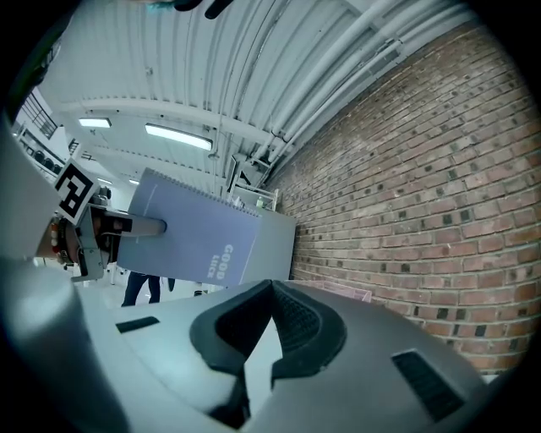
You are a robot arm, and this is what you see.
* **the point at (337, 251) depth (centimetres):** 72
* **farthest of the point at (242, 195) and the point at (199, 251):** point at (242, 195)
* **the point at (234, 251)–the point at (242, 195) distance (centimetres):** 147
* **the point at (207, 178) distance from lens (centimetres):** 331
* **depth at the point at (266, 277) (centimetres):** 91
* **the point at (266, 277) distance from the point at (337, 251) (centimetres):** 54
* **distance between the point at (207, 178) and the point at (199, 251) (centimetres):** 370
